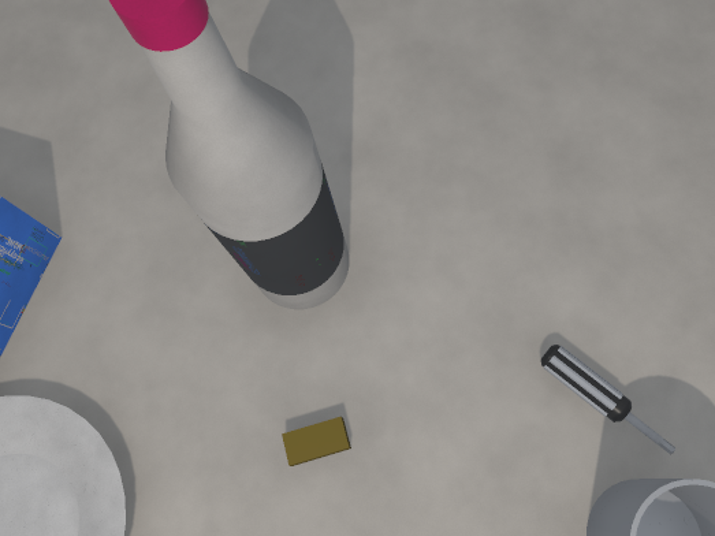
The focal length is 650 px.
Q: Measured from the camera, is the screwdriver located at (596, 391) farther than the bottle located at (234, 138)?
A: Yes.
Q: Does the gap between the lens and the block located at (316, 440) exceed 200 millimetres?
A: Yes.
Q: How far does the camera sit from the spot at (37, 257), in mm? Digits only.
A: 511
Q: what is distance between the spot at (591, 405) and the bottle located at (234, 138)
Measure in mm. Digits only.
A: 308
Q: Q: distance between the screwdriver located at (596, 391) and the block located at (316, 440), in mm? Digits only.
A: 196
